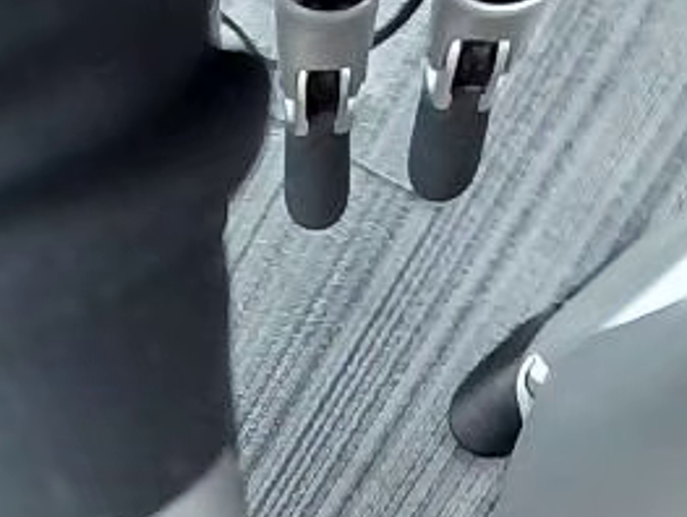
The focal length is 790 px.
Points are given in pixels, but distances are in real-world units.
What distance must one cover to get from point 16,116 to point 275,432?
55.1 cm

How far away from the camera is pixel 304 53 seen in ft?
0.61

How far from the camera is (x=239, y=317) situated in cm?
60.4

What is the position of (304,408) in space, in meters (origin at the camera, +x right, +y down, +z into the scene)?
(-0.028, 0.112, 0.586)

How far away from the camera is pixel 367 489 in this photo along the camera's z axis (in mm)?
570

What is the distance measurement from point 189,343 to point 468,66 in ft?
0.45

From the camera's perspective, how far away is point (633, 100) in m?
0.59

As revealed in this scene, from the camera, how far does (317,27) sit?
6.97 inches

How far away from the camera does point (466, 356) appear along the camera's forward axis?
1.896 feet

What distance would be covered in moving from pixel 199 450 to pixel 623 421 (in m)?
0.13

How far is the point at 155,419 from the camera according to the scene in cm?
6.2

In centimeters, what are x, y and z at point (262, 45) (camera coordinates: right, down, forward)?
(-6.3, -15.6, 63.1)

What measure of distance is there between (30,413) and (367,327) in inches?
21.07

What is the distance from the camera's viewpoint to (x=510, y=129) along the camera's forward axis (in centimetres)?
59.9

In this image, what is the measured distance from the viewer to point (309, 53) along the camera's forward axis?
186 millimetres

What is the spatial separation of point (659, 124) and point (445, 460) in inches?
10.37

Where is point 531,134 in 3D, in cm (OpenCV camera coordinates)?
(12.6, -8.1, 59.7)

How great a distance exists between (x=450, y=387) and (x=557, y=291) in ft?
0.32
